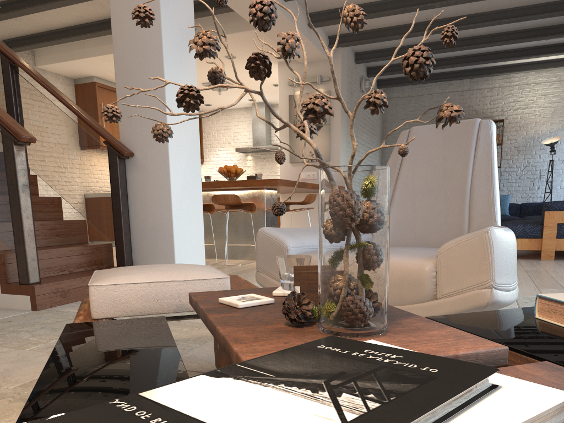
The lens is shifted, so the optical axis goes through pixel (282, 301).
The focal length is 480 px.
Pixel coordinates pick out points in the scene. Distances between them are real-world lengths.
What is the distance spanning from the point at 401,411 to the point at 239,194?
5568mm

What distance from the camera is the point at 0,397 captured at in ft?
5.23

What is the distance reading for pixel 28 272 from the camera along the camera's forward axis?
9.77ft

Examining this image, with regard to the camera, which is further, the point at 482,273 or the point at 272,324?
the point at 482,273

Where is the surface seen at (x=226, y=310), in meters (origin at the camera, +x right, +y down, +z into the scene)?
(-0.12, 0.02, 1.03)

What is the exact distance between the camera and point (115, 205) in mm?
3727

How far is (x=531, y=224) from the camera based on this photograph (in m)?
5.30

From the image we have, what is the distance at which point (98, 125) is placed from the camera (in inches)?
146

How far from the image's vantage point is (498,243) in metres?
1.48

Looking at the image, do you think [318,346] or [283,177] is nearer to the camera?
[318,346]

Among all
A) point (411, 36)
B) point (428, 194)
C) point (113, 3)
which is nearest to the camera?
point (428, 194)

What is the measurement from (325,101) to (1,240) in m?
3.24

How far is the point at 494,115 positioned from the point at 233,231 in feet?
21.2

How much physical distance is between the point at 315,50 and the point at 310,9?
2.27 ft

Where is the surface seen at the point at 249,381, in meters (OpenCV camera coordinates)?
(-0.03, 0.07, 0.39)

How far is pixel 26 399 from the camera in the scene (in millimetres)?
1575

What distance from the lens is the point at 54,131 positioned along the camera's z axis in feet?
12.7

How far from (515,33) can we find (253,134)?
5.22m

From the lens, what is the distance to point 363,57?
7681 millimetres

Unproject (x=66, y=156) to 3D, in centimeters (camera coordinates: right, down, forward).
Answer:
(-174, -117, 387)

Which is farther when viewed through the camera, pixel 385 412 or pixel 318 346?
pixel 318 346

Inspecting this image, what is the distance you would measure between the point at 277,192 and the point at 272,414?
7003mm

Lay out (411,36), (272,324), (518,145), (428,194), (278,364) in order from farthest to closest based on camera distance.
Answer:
1. (518,145)
2. (411,36)
3. (428,194)
4. (272,324)
5. (278,364)
